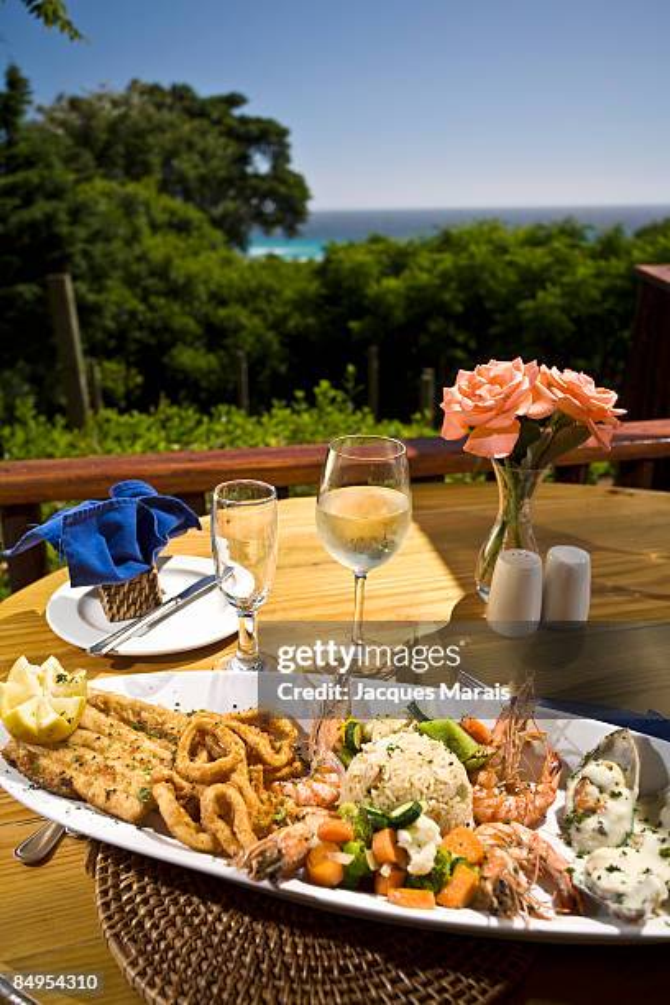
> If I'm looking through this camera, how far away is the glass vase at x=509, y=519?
46.1 in
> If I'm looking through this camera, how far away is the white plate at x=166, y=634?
43.7 in
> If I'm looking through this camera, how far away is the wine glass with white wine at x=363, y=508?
41.8 in
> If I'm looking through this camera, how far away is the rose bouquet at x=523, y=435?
44.2 in
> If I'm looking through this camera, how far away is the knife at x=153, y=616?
44.4 in
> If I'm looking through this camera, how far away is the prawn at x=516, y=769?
36.3 in
